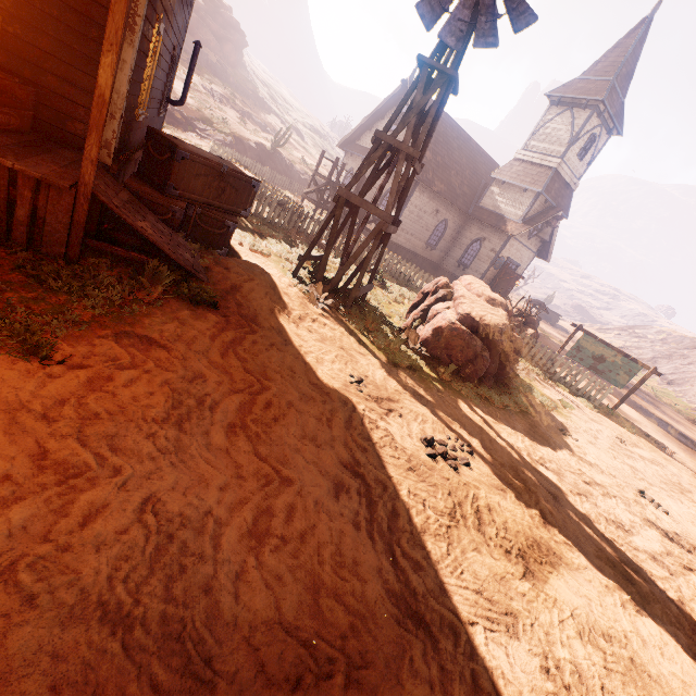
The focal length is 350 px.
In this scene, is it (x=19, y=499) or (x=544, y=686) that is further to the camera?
(x=544, y=686)

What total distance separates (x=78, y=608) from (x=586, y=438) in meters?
10.9

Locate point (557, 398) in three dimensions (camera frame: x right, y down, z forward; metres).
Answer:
(7.07, 1.71, 11.75)

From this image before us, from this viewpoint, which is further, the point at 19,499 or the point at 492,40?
the point at 492,40

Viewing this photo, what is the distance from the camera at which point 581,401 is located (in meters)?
13.1

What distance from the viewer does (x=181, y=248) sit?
5703 mm

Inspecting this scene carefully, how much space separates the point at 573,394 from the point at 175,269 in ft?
48.0

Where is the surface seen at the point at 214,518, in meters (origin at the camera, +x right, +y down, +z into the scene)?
(-1.01, 1.29, 2.64)

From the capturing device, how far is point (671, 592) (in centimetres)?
488

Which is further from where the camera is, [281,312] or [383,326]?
[383,326]

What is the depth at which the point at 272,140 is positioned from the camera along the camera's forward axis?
33312 mm

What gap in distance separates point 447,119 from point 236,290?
27005 millimetres

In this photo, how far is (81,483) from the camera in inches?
94.4

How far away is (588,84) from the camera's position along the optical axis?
2144 cm

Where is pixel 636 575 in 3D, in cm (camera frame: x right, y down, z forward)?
(402, 317, 484)

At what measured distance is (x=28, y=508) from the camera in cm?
212

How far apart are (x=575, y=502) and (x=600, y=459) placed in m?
3.54

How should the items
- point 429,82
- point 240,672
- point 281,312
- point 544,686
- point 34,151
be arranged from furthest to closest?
point 429,82 → point 281,312 → point 34,151 → point 544,686 → point 240,672

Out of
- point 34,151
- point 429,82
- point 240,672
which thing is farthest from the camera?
point 429,82

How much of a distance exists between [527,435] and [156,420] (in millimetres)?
7147

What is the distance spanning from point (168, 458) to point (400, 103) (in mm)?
8097

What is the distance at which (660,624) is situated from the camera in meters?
4.13

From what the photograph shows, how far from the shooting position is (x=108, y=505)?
2.36 m
